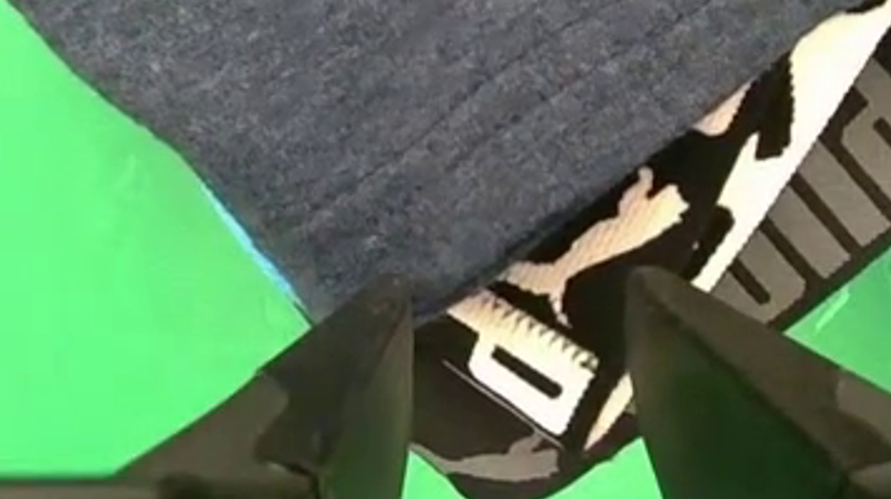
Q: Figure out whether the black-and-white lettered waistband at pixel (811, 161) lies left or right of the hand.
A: right
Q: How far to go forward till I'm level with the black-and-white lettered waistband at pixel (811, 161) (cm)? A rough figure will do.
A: about 3 centimeters
